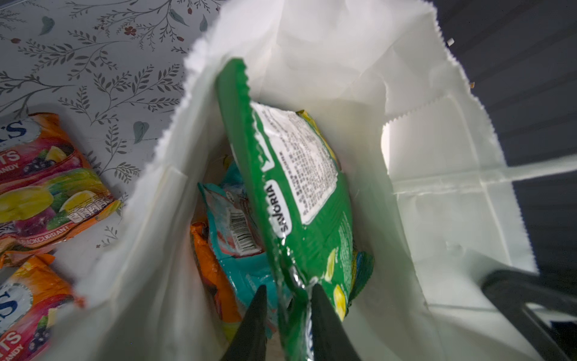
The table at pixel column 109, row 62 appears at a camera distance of 282mm.
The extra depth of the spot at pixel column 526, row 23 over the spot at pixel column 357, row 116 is 146mm.
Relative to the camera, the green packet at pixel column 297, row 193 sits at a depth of 94mm.
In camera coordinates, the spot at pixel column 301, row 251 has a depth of 90mm.
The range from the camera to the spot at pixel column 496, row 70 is 334mm.
